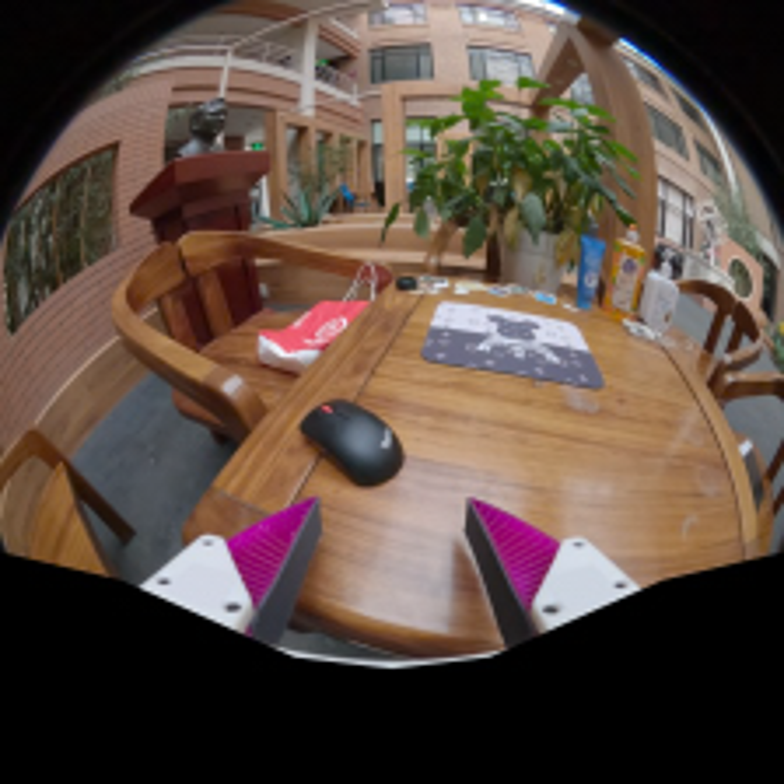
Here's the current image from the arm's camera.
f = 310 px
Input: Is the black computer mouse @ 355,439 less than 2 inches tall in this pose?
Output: Yes.
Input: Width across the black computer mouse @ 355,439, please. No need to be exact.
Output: 2 inches.
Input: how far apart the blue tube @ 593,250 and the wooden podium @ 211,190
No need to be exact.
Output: 60 inches.
